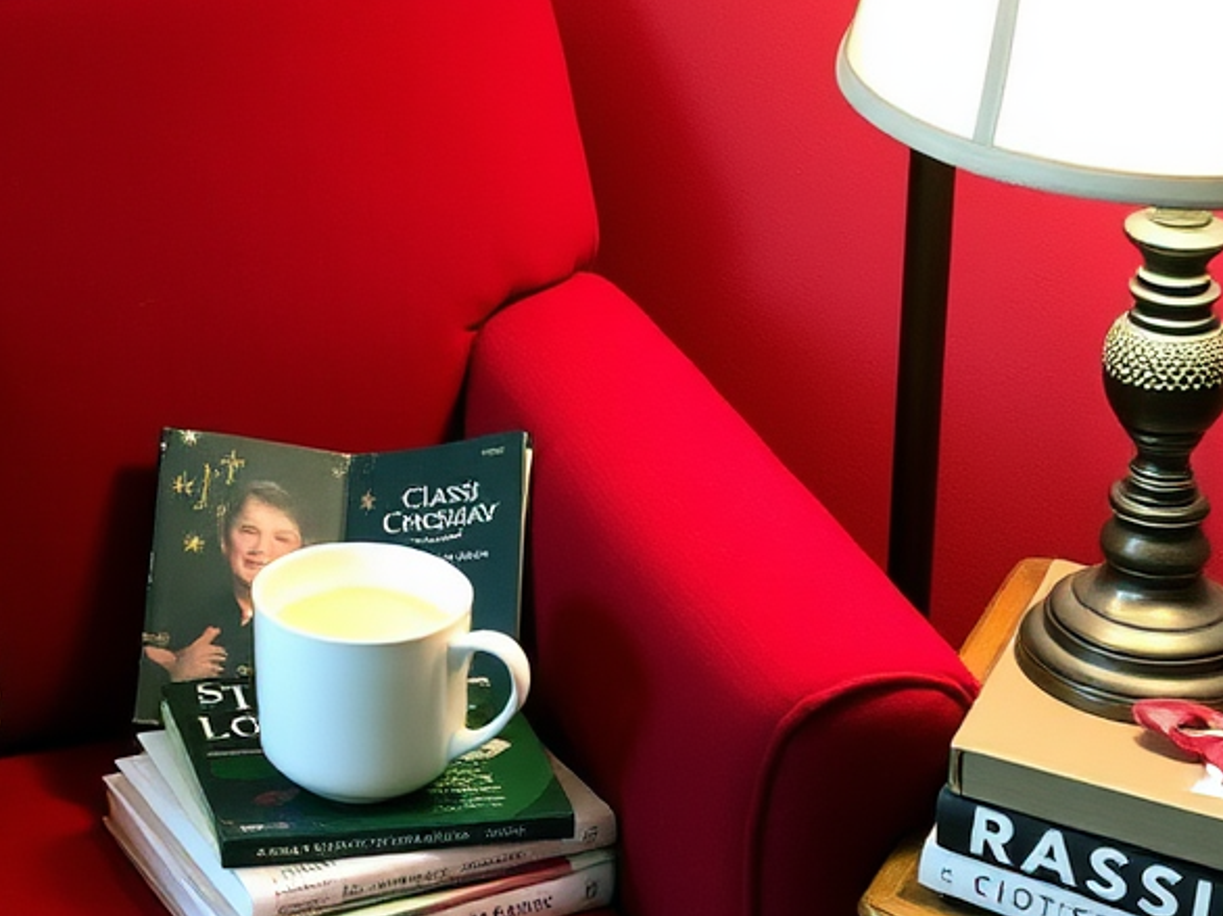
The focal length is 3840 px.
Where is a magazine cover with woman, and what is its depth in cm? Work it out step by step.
Position in the image: (312, 508)
Endpoints: (149, 574), (526, 478)
Apparent size = √((526 − 149)² + (574 − 478)²) = 389 px
Physical size ≈ 23.6 cm
Depth = focal length × physical size / apparent size = 3840 × 23.6 / 389 = 233.0 cm
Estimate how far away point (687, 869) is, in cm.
204.4
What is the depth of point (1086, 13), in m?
1.854
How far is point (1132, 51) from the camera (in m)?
1.848
